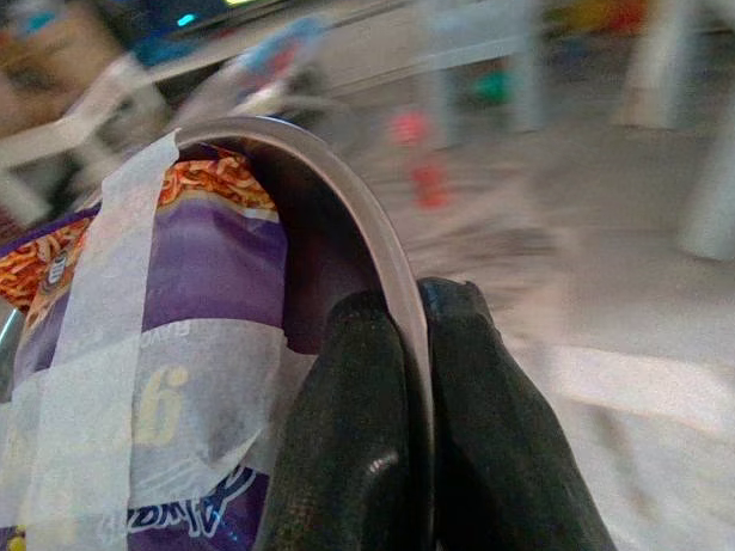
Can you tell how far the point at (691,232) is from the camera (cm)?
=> The z-distance from the camera to the point at (691,232) is 92 cm.
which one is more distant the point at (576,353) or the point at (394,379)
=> Out of the point at (576,353) and the point at (394,379), the one further from the camera is the point at (576,353).
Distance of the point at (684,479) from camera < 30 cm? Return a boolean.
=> False
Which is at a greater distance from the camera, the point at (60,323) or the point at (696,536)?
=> Of the pair the point at (60,323) and the point at (696,536), the one farther out is the point at (696,536).
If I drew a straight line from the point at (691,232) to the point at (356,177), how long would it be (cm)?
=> As the crow flies, the point at (691,232) to the point at (356,177) is 103 cm.
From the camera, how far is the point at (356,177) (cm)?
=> The point at (356,177) appears at a camera distance of 10 cm.
